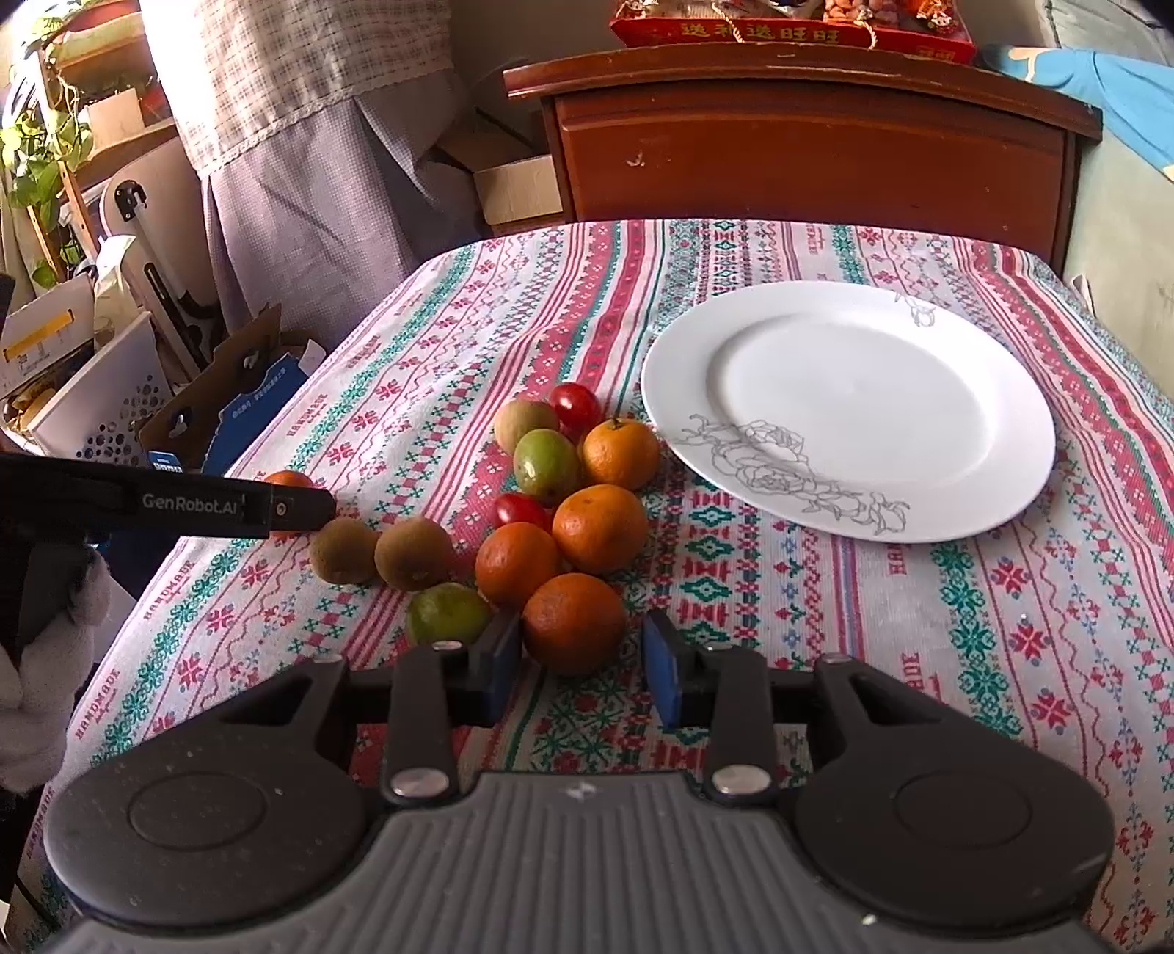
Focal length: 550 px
Q: From the camera's viewpoint, does the red box at (637,31) sit closer or farther than the green fruit at (544,459)?
A: farther
Q: Which horizontal direction does the green fruit at (544,459) take toward the white plate at (862,412) in this image, right or left?
A: right
Q: Toward the white plate at (862,412), does the bright orange at (572,624) need to move up or down in the image?
A: up
Q: If the robot picked up the white plate at (862,412), would it need to carry it left or right to reach the red box at (637,31)?
A: left
Q: With the white plate at (862,412) as reference, answer right or left: where is the bright orange at (572,624) in the image?
A: left
Q: Against the white plate at (862,412), is the bright orange at (572,624) nearer to or farther from the camera? Reply closer or farther.
A: closer
Q: For the bright orange at (572,624) to reach the red box at (637,31), which vertical direction in the image does it need to move?
A: up
